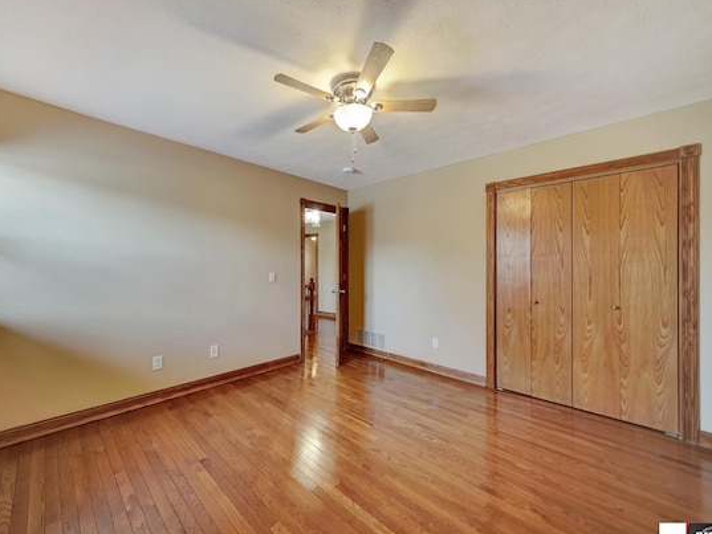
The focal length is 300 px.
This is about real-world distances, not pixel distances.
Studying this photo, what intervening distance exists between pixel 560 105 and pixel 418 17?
1.50 metres

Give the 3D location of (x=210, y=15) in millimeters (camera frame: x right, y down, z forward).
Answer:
(-722, -1232, 1419)

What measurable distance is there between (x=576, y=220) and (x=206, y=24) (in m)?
3.20

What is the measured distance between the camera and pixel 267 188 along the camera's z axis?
3643mm

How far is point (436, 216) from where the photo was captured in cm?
380

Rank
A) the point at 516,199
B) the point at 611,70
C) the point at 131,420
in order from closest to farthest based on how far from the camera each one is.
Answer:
the point at 611,70, the point at 131,420, the point at 516,199

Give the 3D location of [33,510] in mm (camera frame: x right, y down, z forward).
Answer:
(-1711, 1290, 1455)

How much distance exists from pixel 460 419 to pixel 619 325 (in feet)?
5.06

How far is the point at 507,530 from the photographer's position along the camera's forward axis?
1536mm

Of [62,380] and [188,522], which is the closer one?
[188,522]

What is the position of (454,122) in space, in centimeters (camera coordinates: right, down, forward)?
(80, -121, 259)

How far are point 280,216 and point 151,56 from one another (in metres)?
2.21

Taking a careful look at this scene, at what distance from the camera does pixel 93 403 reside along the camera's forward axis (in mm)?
2325

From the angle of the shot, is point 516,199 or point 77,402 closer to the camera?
point 77,402

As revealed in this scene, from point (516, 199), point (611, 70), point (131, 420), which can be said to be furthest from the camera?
point (516, 199)

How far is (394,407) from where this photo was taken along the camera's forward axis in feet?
9.24

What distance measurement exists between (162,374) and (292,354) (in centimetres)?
157

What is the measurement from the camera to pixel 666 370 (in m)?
2.54

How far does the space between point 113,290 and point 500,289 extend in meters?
3.72

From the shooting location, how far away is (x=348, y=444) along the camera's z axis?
2.19m

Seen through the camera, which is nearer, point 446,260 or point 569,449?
point 569,449

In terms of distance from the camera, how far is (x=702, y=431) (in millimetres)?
2384

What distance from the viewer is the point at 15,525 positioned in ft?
4.48
